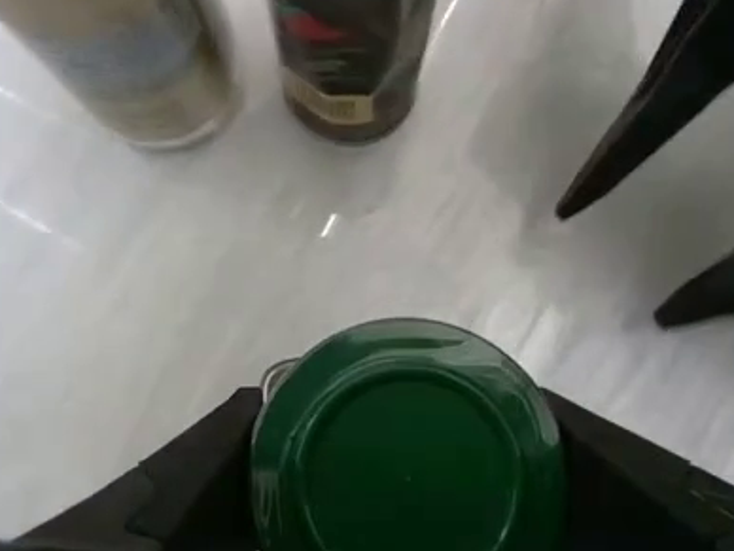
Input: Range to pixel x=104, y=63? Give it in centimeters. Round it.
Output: The camera is 16 centimeters from pixel x=104, y=63.
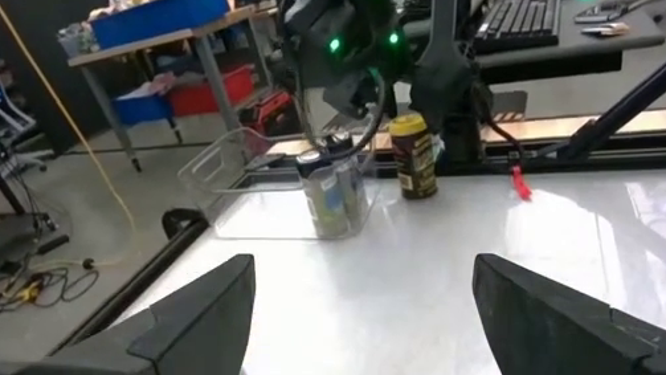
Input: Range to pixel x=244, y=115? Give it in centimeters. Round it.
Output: The camera is 311 centimeters from pixel x=244, y=115.
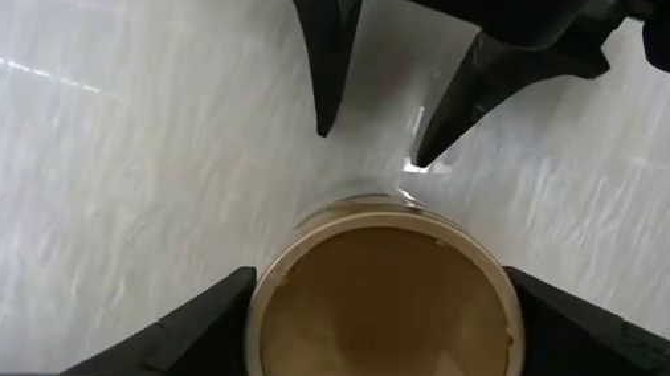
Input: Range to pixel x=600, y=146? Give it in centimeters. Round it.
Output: The camera is 18 centimeters from pixel x=600, y=146.
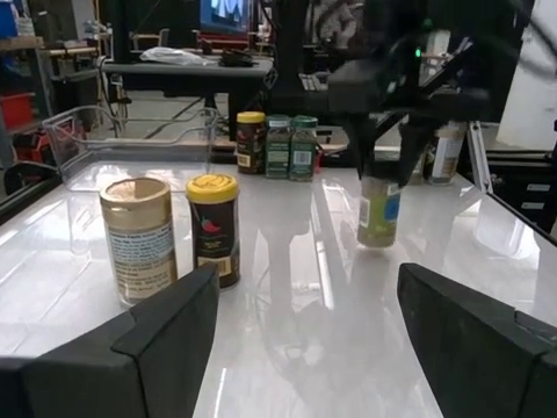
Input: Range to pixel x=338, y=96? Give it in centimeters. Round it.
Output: The camera is 34 centimeters from pixel x=338, y=96.
